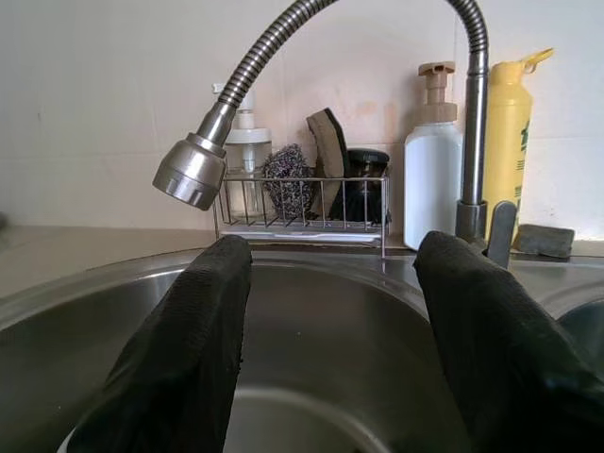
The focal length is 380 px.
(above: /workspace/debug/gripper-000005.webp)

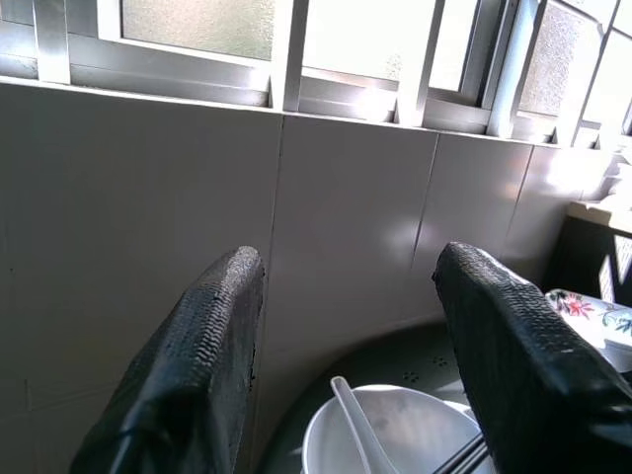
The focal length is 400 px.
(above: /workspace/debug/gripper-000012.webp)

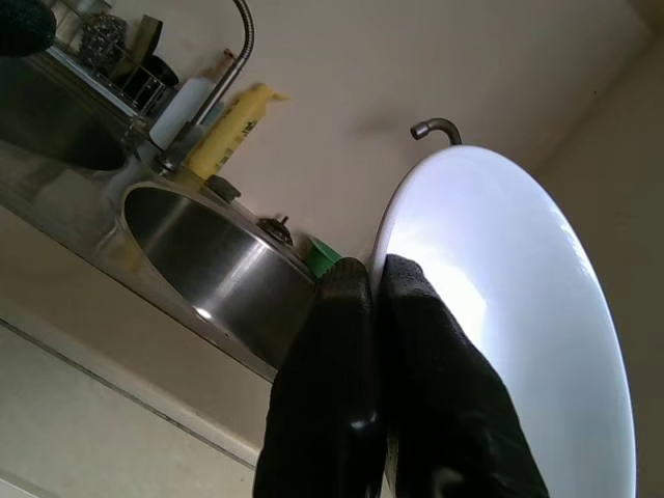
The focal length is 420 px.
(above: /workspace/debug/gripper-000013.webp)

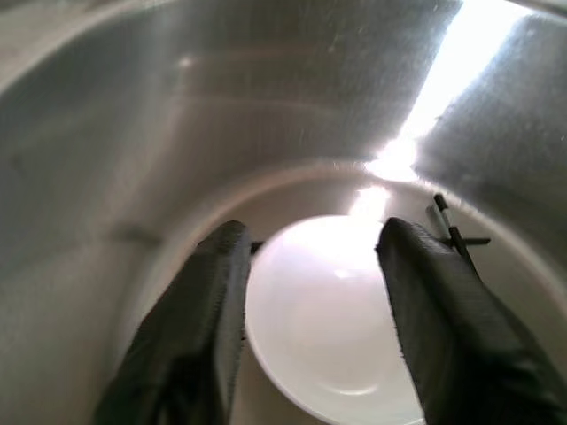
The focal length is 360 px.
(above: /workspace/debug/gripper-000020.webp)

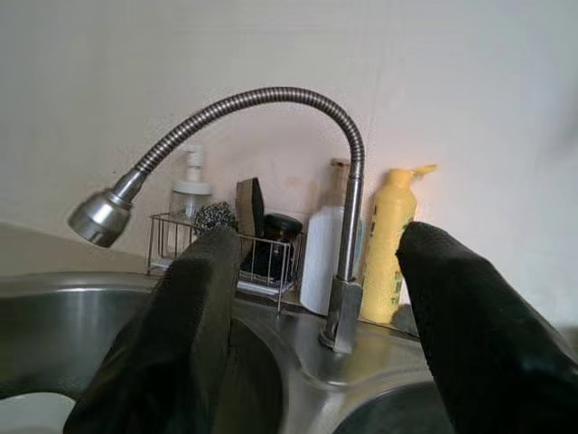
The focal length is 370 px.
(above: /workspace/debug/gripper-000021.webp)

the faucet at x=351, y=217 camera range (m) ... 0.369
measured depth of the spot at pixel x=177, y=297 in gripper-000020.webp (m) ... 0.066
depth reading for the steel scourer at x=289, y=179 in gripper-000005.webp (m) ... 0.411
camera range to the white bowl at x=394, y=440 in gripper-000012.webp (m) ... 0.289
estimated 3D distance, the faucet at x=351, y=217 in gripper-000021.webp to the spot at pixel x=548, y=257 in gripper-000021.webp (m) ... 0.245
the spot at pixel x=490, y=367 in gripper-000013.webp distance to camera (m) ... 0.064
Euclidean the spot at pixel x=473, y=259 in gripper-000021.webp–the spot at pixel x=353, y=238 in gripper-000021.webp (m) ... 0.300
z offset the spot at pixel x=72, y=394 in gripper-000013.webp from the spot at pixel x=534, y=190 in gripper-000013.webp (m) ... 0.029
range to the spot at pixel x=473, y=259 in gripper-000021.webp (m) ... 0.074
